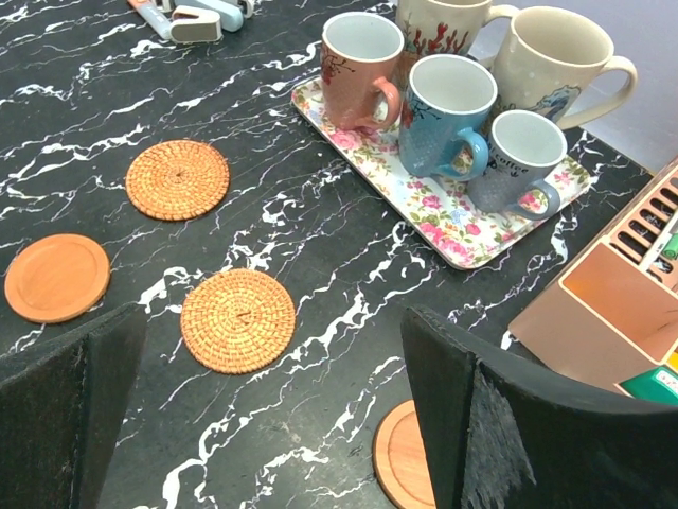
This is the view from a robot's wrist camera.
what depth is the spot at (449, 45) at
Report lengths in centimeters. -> About 47.6 cm from the camera.
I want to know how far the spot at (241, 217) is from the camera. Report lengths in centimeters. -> The depth is 45.6 cm.
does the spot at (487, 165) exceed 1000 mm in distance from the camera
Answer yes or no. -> No.
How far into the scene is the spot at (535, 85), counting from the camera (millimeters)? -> It's 433 mm away.
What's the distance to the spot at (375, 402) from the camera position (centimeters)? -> It's about 37.9 cm away.
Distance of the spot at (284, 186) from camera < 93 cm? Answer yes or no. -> Yes.
